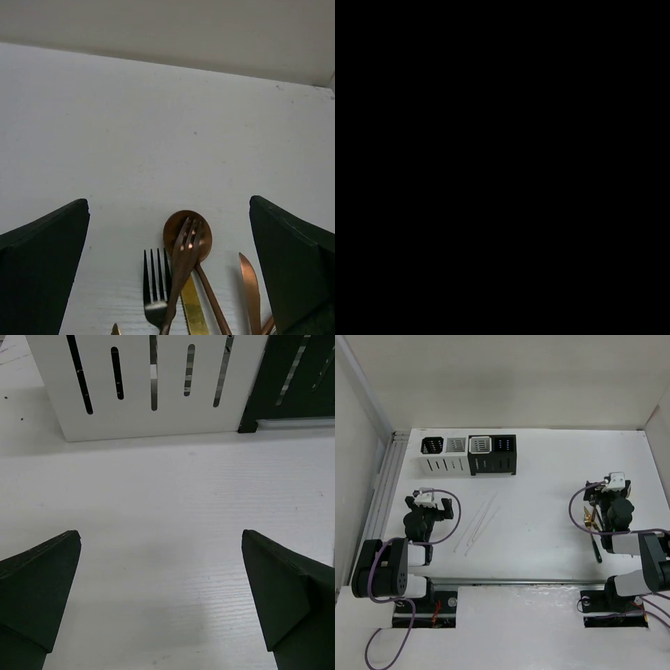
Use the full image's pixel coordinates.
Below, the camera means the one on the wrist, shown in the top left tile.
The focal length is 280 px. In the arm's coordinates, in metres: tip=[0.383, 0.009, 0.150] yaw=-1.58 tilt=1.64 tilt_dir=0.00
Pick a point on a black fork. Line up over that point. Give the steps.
Black fork: pixel (155, 286)
Where the gripper would land: (154, 290)
Error right in the image ≈ 0.001 m
Error up in the image ≈ 0.004 m
Image right, in the arm's axes = (cos(yaw), sin(yaw)) = (cos(-1.58), sin(-1.58)) = (-0.009, -1.000)
Image up, in the arm's axes = (-sin(yaw), cos(yaw)) = (1.000, -0.009)
Move = error right × image right + error up × image up = 0.001 × (-0.009, -1.000) + 0.004 × (1.000, -0.009) = (0.004, -0.001) m
Goal = tip + move = (0.383, 0.009) + (0.004, -0.001) = (0.387, 0.008) m
Length of the move = √(0.004² + (-0.001)²) = 0.004 m
Already lined up (within 0.02 m)? 0.004 < 0.02, so yes
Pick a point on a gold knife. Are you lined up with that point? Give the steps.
Gold knife: pixel (193, 306)
Where the gripper would land: (154, 290)
Error right in the image ≈ 0.034 m
Error up in the image ≈ -0.012 m
Image right, in the arm's axes = (cos(yaw), sin(yaw)) = (cos(-1.58), sin(-1.58)) = (-0.009, -1.000)
Image up, in the arm's axes = (-sin(yaw), cos(yaw)) = (1.000, -0.009)
Move = error right × image right + error up × image up = 0.034 × (-0.009, -1.000) + (-0.012) × (1.000, -0.009) = (-0.012, -0.034) m
Goal = tip + move = (0.383, 0.009) + (-0.012, -0.034) = (0.371, -0.025) m
Length of the move = √((-0.012)² + (-0.034)²) = 0.036 m
Lined up (within 0.02 m)? 0.036 ≥ 0.02, so no
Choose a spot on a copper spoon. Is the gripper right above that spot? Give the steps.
Copper spoon: pixel (206, 240)
Where the gripper would land: (154, 290)
Error right in the image ≈ 0.047 m
Error up in the image ≈ 0.044 m
Image right, in the arm's axes = (cos(yaw), sin(yaw)) = (cos(-1.58), sin(-1.58)) = (-0.009, -1.000)
Image up, in the arm's axes = (-sin(yaw), cos(yaw)) = (1.000, -0.009)
Move = error right × image right + error up × image up = 0.047 × (-0.009, -1.000) + 0.044 × (1.000, -0.009) = (0.044, -0.047) m
Goal = tip + move = (0.383, 0.009) + (0.044, -0.047) = (0.427, -0.038) m
Length of the move = √(0.044² + (-0.047)²) = 0.064 m
Lined up (within 0.02 m)? 0.064 ≥ 0.02, so no
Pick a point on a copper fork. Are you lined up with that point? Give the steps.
Copper fork: pixel (186, 258)
Where the gripper would land: (154, 290)
Error right in the image ≈ 0.027 m
Error up in the image ≈ 0.026 m
Image right, in the arm's axes = (cos(yaw), sin(yaw)) = (cos(-1.58), sin(-1.58)) = (-0.009, -1.000)
Image up, in the arm's axes = (-sin(yaw), cos(yaw)) = (1.000, -0.009)
Move = error right × image right + error up × image up = 0.027 × (-0.009, -1.000) + 0.026 × (1.000, -0.009) = (0.026, -0.027) m
Goal = tip + move = (0.383, 0.009) + (0.026, -0.027) = (0.409, -0.018) m
Length of the move = √(0.026² + (-0.027)²) = 0.037 m
Lined up (within 0.02 m)? 0.037 ≥ 0.02, so no
